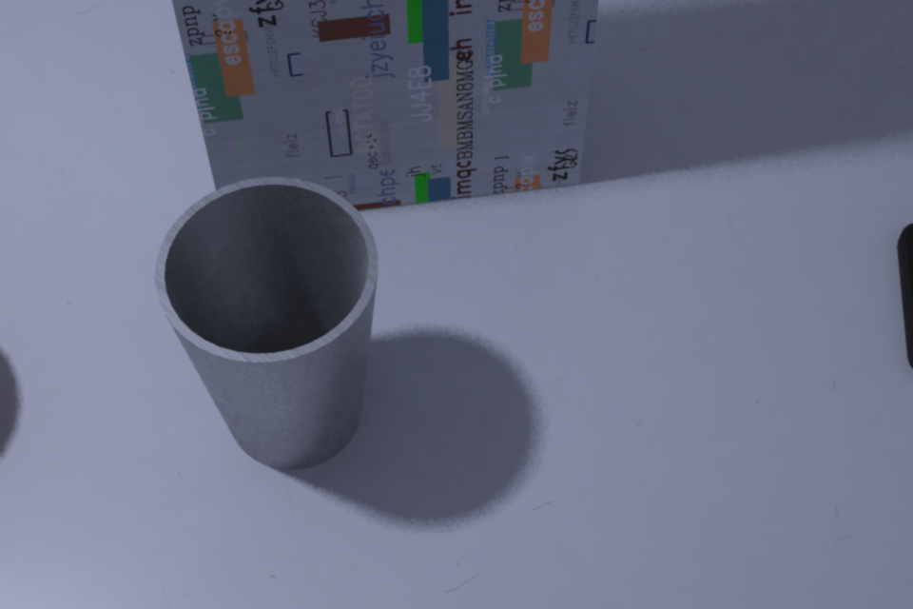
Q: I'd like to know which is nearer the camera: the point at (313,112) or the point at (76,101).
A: point at (313,112)
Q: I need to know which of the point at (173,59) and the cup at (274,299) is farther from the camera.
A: point at (173,59)
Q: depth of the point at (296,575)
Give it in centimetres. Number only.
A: 51.0
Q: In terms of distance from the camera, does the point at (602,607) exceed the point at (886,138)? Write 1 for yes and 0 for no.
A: 0
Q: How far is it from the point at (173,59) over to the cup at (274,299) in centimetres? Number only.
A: 15.9
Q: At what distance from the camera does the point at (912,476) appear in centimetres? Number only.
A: 52.9
